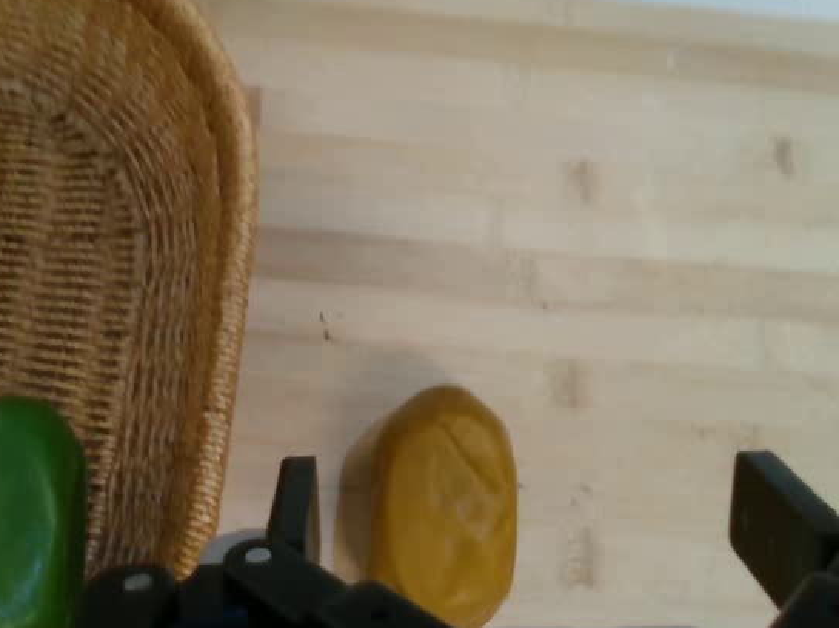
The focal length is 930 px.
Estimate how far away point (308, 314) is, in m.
0.387
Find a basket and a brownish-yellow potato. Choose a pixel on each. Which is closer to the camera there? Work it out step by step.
Basket: at (80, 267), depth ≈ 37.8 cm
Brownish-yellow potato: at (444, 528), depth ≈ 31.0 cm
Compare the depths: 31.0 < 37.8
Closer: brownish-yellow potato
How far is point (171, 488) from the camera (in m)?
0.336
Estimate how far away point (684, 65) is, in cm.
44.8
